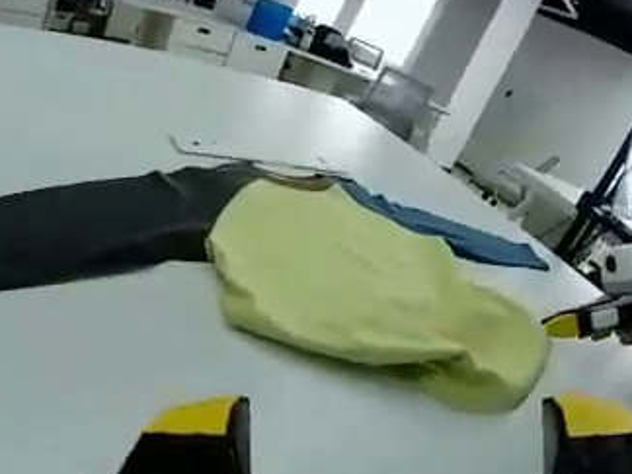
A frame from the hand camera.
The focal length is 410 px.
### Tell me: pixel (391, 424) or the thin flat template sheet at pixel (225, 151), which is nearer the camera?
pixel (391, 424)

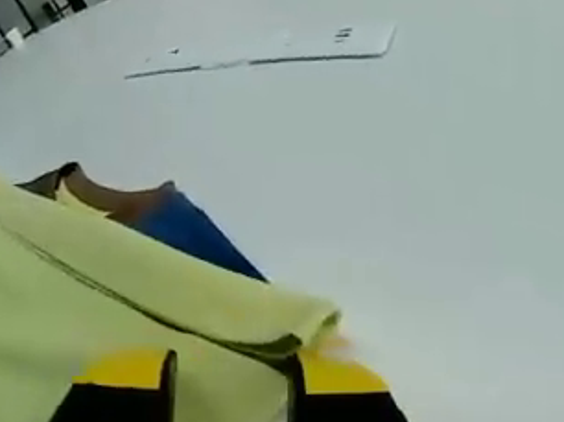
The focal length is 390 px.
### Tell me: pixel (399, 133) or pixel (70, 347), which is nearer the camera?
pixel (70, 347)

